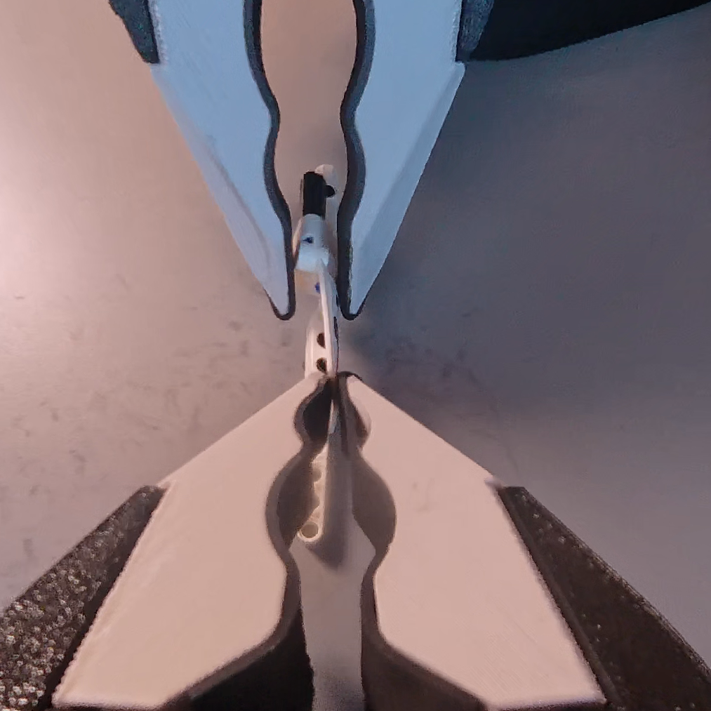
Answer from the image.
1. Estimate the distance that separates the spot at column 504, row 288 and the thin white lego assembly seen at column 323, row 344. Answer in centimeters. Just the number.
7.5
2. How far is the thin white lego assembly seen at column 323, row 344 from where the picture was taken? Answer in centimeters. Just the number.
15.9
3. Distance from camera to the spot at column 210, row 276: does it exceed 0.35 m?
nope
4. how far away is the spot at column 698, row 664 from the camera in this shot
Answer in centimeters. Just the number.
6.4
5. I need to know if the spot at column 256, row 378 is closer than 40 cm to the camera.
yep
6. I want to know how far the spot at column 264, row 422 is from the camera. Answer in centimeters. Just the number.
11.6
